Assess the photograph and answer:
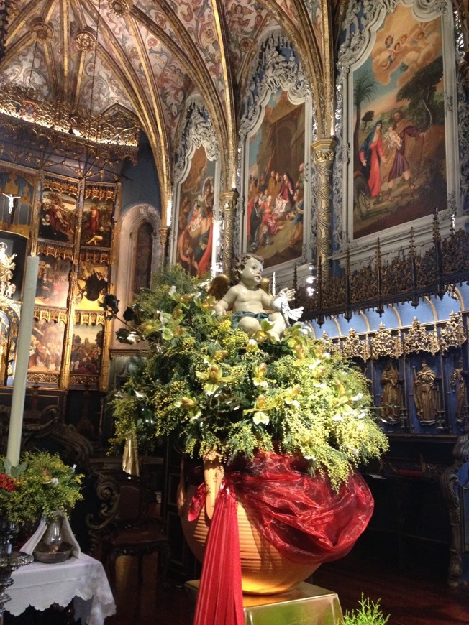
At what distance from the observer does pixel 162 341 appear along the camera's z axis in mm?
2498

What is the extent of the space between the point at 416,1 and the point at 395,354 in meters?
5.70

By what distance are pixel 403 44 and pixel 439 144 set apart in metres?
2.17

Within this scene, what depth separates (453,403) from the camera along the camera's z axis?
6.93 metres

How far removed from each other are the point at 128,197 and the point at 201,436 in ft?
49.2

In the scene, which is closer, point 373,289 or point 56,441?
point 56,441

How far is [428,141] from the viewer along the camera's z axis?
8266 millimetres

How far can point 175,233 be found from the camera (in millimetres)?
15211

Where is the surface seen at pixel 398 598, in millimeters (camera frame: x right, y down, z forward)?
(1522, 2655, 5156)

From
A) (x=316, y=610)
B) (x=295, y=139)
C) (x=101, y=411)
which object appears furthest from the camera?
(x=101, y=411)

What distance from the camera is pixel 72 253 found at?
1538cm

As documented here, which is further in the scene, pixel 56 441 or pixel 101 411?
pixel 101 411

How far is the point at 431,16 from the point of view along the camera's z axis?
856 centimetres

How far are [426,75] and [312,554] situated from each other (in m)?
8.27

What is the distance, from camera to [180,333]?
2391 millimetres

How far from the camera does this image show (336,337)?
900 cm

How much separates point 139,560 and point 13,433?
14.9 ft

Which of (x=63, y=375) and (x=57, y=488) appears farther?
(x=63, y=375)

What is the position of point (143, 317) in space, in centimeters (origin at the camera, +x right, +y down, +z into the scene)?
(-48, 2, 295)

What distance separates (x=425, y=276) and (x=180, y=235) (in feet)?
29.3

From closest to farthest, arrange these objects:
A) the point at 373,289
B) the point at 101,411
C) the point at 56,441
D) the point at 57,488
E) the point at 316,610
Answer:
the point at 316,610 < the point at 57,488 < the point at 56,441 < the point at 373,289 < the point at 101,411

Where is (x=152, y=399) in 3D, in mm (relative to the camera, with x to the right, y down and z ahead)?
(-343, 364, 2340)

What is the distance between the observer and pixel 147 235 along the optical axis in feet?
54.1
